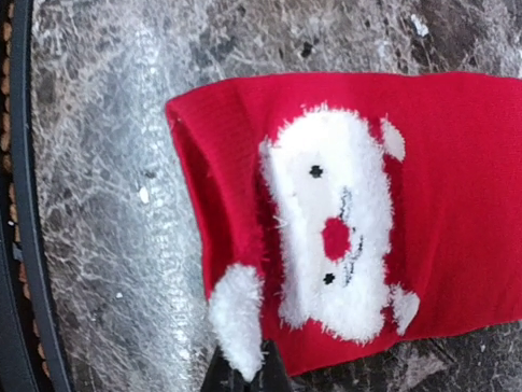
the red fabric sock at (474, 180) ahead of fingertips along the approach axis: 1.4 inches
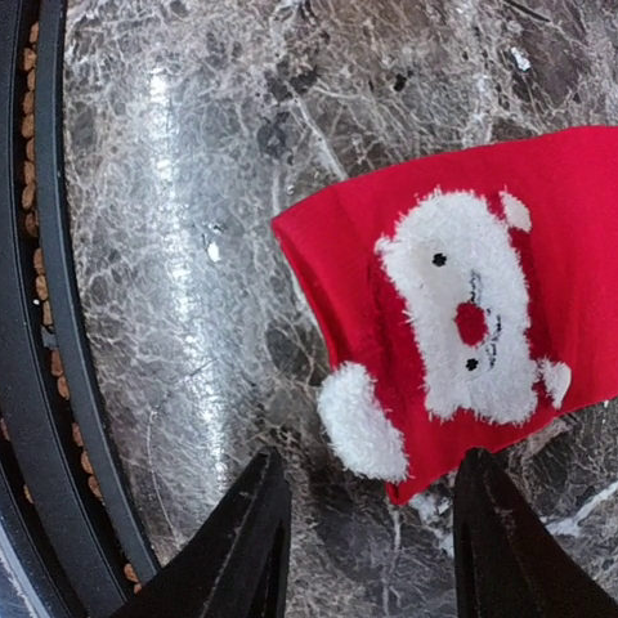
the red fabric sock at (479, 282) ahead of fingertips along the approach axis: 1.8 inches
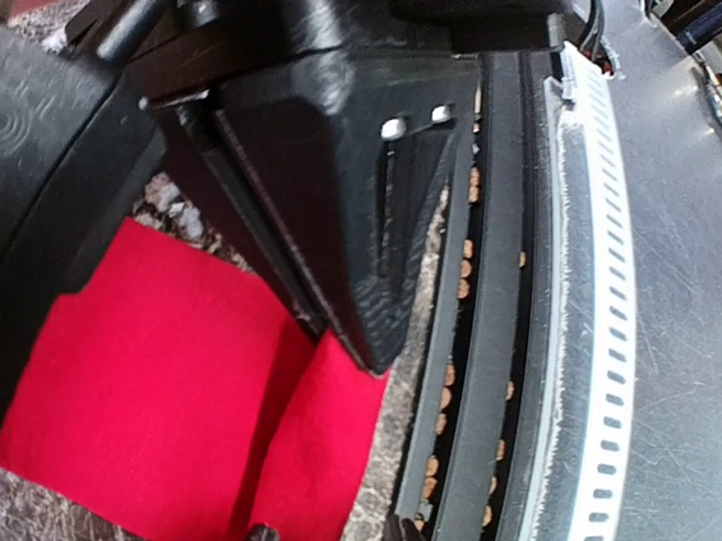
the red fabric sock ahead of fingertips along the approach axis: 1.1 inches
